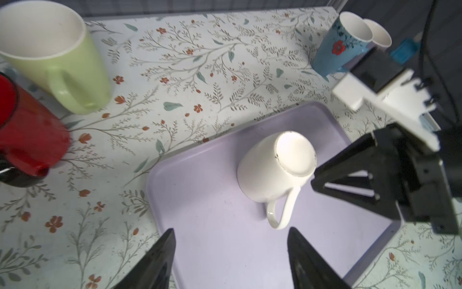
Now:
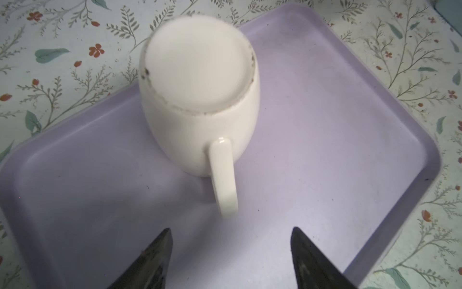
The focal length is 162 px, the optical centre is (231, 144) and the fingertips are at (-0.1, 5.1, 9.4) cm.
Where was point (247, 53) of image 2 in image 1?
[311, 151]
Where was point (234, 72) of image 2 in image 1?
[306, 160]
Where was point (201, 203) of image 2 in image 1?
[256, 218]
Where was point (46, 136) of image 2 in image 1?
[172, 158]
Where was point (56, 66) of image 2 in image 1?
[175, 114]
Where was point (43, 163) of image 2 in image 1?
[167, 174]
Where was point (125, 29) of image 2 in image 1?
[215, 98]
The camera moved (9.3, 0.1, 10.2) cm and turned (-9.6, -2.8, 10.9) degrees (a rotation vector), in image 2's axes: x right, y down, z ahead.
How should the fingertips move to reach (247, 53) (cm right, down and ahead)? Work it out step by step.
Match in image 1: (311, 151)
Lens distortion: small
With the camera's turn undone = (311, 151) rotated by (9.6, 2.8, -10.9) degrees = (320, 107)
Parallax in x = 320 - 247 = 73 px
Pixels from centre = 320 - 231 = 89 px
Depth = (focal length × move right - pixels from centre × move ahead) / parallax = (162 × 9.3 - 89 × 10.2) / 73 = (1506.6 - 907.8) / 73 = 598.8 / 73 = 8.2 cm
Right of the camera ≈ 0.8 cm
Down from the camera ≈ -4.4 cm
Offset = (right, down, depth) - fingertips = (0.8, -4.4, 8.2) - (-0.1, 5.1, 9.4) = (0.9, -9.5, -1.2) cm
If I closed now, would that point be between the fingertips? no
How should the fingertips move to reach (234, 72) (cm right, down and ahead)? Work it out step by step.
Match in image 1: (306, 160)
Lens distortion: small
With the camera's turn undone = (306, 160) rotated by (9.6, 2.8, -10.9) degrees = (315, 117)
Parallax in x = 315 - 234 = 81 px
Pixels from centre = 315 - 231 = 84 px
Depth = (focal length × move right - pixels from centre × move ahead) / parallax = (162 × 9.3 - 84 × 10.2) / 81 = (1506.6 - 856.8) / 81 = 649.8 / 81 = 8.0 cm
Right of the camera ≈ 0.2 cm
Down from the camera ≈ -3.3 cm
Offset = (right, down, depth) - fingertips = (0.2, -3.3, 8.0) - (-0.1, 5.1, 9.4) = (0.3, -8.4, -1.4) cm
If I closed now, would that point be between the fingertips? no
